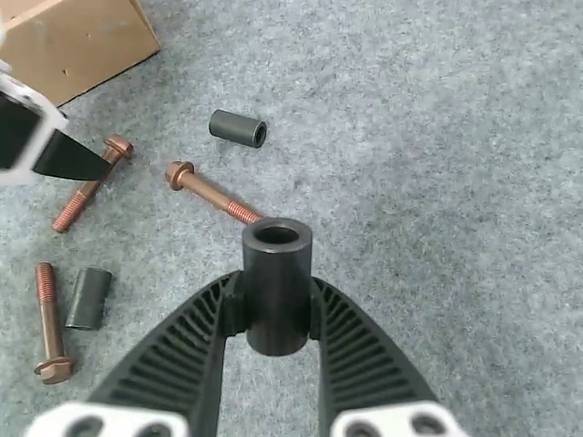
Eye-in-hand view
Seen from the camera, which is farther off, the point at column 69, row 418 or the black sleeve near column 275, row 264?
the black sleeve near column 275, row 264
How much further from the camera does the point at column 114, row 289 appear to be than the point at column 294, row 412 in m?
The gap is 0.041 m.
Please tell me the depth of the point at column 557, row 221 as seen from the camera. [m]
It's roughly 0.228 m from the lens.
